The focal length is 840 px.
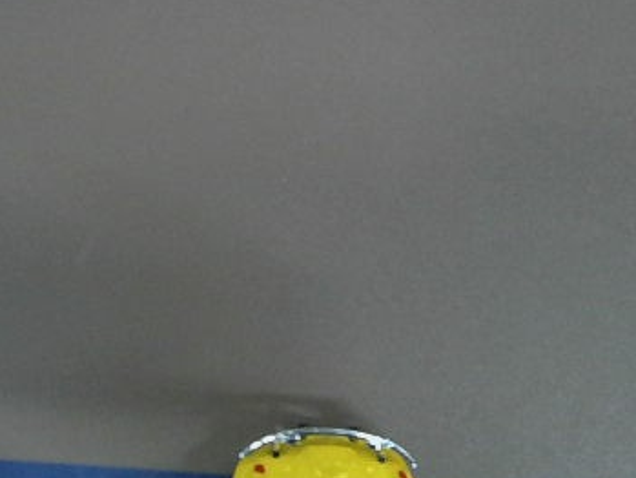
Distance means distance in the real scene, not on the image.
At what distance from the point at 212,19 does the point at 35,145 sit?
51 mm

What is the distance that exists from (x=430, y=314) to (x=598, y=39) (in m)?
0.08

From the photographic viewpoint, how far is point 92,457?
0.20 meters

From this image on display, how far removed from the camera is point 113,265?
0.650ft

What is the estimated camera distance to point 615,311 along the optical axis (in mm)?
214

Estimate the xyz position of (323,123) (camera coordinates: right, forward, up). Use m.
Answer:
(0.001, 0.205, 0.028)

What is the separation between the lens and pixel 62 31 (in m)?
0.20

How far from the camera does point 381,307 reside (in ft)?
0.68

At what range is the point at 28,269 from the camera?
0.20m

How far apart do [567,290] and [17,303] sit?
13.4 centimetres

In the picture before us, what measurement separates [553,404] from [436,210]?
0.06 meters

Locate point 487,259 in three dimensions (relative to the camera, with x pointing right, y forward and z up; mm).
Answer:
(42, 210, -5)

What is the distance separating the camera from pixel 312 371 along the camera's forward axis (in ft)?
0.67

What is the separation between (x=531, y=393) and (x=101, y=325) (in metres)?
0.11

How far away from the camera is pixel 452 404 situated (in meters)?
0.21

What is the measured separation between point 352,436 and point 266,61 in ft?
0.30

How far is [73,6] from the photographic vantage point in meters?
0.20

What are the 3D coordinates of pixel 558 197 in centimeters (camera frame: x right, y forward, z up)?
(6.1, 21.2, 1.0)
